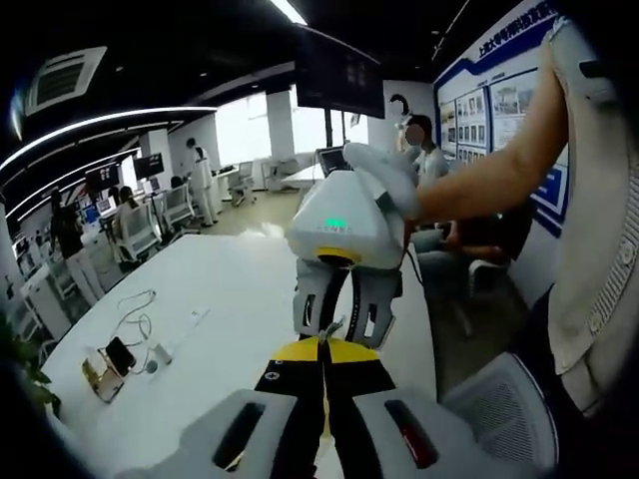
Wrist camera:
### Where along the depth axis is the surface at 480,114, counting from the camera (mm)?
Around 1639 mm

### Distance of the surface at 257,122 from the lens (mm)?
Around 4515 mm

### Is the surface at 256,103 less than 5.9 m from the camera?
Yes

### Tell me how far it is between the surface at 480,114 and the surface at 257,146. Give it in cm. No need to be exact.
Around 479 cm

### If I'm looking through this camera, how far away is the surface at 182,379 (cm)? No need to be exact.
Around 30 cm

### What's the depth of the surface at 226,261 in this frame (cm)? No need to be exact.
Around 75 cm

